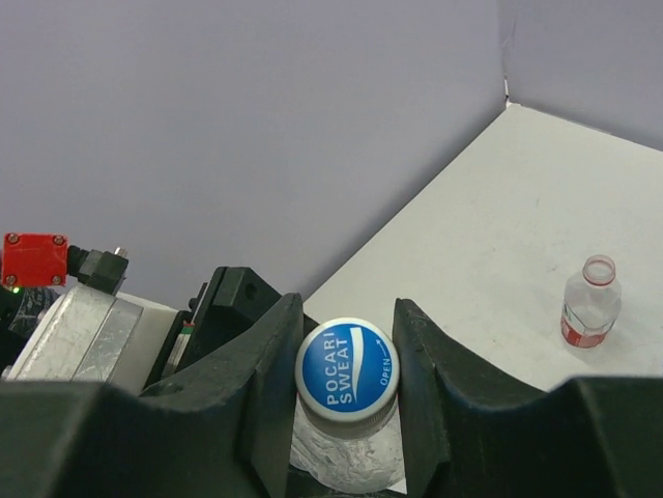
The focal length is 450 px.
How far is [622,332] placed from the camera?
1.857 feet

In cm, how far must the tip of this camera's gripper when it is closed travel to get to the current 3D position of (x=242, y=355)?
6.0

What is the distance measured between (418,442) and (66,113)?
48.8 centimetres

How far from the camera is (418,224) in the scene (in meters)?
0.80

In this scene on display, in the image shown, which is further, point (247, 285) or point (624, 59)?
point (624, 59)

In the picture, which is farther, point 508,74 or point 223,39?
point 508,74

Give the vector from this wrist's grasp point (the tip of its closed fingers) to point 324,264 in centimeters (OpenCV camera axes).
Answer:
(-1.6, 0.8, 64.3)

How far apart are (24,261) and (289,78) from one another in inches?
19.26

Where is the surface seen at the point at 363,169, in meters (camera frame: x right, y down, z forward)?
(0.053, -0.132, 0.747)

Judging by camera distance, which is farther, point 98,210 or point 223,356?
point 98,210

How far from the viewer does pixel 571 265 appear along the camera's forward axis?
0.65 metres

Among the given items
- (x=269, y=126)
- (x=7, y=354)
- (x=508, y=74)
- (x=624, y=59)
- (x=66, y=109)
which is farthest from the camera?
(x=508, y=74)

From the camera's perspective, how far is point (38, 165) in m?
0.46

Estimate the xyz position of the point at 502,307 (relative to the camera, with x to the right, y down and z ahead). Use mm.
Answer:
(253, 86, 650)

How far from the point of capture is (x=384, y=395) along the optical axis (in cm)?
12.0

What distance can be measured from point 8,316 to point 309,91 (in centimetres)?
49.4

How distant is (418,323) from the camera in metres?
0.12

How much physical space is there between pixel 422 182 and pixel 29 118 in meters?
0.62

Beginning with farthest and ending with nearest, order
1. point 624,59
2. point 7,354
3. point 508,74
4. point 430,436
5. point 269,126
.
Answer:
point 508,74
point 624,59
point 269,126
point 7,354
point 430,436

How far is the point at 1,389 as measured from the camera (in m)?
0.04

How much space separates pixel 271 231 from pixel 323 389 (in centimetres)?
57.6

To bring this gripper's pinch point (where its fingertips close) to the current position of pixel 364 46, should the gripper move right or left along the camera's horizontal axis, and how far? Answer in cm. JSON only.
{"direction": "right", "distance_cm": 4.2}

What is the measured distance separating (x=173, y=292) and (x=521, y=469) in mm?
630

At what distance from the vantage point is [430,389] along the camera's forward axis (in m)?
0.08

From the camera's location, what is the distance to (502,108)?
0.91 metres

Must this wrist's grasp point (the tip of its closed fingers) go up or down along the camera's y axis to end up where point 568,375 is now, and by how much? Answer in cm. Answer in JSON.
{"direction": "down", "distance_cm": 14.5}

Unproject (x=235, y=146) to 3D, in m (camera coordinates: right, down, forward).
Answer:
(-0.122, -0.131, 0.586)
